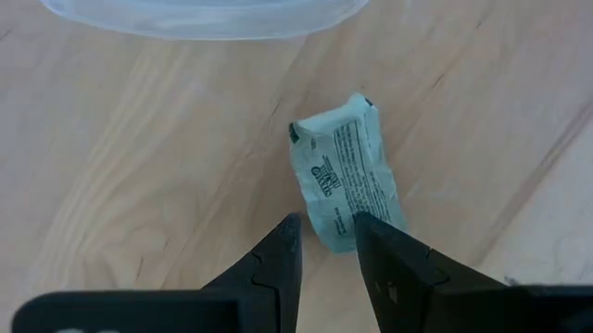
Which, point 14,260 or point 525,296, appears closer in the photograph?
point 525,296

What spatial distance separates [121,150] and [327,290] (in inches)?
3.50

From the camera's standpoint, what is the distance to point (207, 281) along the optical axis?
111 mm

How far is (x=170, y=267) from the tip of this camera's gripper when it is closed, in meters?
0.060

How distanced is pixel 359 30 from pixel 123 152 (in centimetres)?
8.9

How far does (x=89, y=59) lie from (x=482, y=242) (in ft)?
0.491

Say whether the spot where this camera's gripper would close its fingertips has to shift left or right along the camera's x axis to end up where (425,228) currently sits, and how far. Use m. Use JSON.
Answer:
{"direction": "right", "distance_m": 0.035}

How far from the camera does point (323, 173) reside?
10.0cm

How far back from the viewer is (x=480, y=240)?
0.108 metres

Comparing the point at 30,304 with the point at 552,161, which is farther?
the point at 552,161

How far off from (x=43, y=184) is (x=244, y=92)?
0.079 meters

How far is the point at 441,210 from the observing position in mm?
106

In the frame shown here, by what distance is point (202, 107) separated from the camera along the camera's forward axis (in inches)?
3.94

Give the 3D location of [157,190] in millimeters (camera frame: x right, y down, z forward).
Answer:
(-50, 7, 105)

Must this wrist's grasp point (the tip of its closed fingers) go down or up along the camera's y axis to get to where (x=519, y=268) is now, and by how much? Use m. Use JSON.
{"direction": "down", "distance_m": 0.018}

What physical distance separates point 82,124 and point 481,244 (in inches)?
5.76

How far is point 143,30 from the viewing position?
0.096 metres

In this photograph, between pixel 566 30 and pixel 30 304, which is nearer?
pixel 30 304

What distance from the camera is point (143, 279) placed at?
11.1 centimetres

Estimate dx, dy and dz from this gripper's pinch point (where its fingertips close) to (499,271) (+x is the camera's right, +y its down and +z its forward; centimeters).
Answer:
(6.4, 1.9, 0.0)

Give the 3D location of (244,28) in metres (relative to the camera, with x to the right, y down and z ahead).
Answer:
(-0.018, -0.045, 0.096)

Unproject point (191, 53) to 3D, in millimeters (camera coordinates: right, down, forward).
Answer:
(-35, -38, 97)

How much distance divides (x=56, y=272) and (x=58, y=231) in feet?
0.053

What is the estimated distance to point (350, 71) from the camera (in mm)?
98

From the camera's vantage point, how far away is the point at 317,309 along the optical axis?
0.369ft
